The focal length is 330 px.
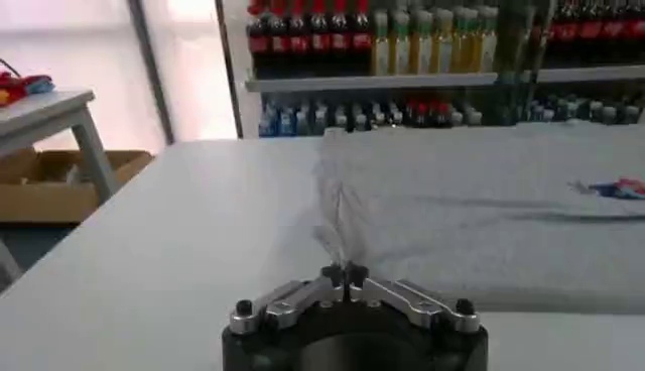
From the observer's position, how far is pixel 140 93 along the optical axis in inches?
75.44

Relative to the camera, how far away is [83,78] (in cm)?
188.1

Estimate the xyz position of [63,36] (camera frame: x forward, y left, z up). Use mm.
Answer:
(1780, 1399, 824)

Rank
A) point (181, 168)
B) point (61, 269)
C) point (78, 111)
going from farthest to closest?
point (78, 111) > point (181, 168) > point (61, 269)

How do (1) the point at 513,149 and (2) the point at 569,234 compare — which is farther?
(1) the point at 513,149

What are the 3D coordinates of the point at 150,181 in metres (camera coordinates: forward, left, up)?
(0.383, 0.200, 0.009)

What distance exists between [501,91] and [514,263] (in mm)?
1135

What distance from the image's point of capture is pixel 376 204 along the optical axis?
0.312m

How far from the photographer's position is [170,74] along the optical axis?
6.088 feet

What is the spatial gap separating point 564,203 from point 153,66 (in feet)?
6.601

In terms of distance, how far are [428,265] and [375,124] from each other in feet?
3.583

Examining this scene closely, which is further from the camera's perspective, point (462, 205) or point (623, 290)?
point (462, 205)

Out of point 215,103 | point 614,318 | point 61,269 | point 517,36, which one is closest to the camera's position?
point 614,318

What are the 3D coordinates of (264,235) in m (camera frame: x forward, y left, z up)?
(0.285, 0.050, -0.039)

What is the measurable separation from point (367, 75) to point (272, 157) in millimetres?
865

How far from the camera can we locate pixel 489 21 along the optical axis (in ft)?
3.628

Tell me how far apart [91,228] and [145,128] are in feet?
6.458

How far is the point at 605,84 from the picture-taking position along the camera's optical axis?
1336 millimetres

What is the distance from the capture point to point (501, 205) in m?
0.310

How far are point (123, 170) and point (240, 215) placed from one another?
1.677 m

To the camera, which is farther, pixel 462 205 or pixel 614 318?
pixel 462 205

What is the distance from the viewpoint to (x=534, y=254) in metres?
0.238

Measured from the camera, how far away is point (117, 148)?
6.872 feet
